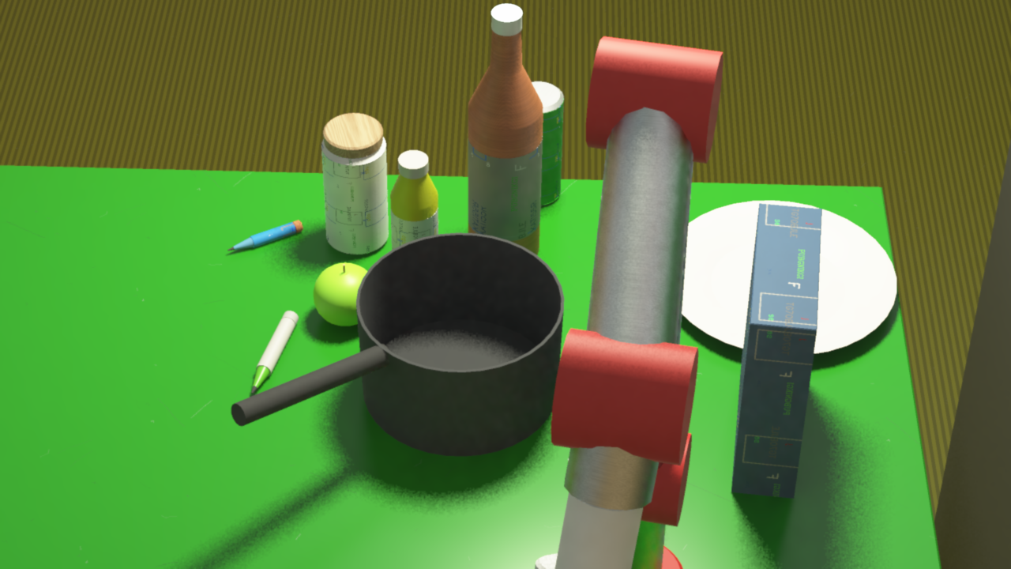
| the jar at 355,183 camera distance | 234 cm. |
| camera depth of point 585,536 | 155 cm. |
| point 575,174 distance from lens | 388 cm. |
